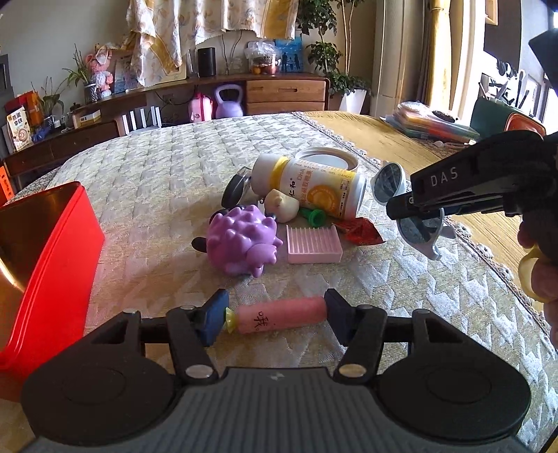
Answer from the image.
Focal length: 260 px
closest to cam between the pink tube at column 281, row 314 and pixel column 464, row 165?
pixel column 464, row 165
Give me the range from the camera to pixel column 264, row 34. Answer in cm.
135.7
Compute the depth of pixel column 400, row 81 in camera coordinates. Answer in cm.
138.5
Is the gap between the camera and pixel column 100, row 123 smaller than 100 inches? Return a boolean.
True
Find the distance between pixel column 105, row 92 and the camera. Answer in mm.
1336
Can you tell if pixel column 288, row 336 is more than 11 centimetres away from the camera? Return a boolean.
True
